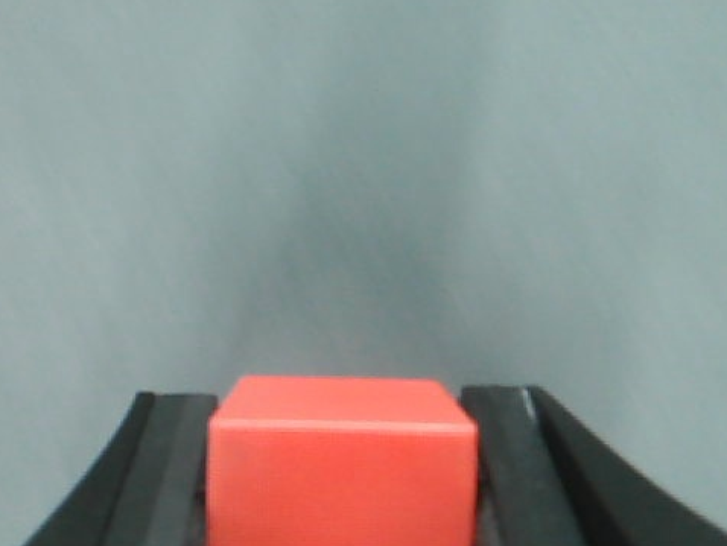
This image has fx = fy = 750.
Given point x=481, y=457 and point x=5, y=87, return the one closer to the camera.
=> point x=481, y=457
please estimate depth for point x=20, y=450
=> 22.8 cm
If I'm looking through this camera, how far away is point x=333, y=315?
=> 25.1 cm
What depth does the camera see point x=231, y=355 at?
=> 24.3 cm
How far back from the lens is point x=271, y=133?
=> 25.9 cm
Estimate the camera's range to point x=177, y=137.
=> 25.4 cm
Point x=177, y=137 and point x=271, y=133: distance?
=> 3.2 cm
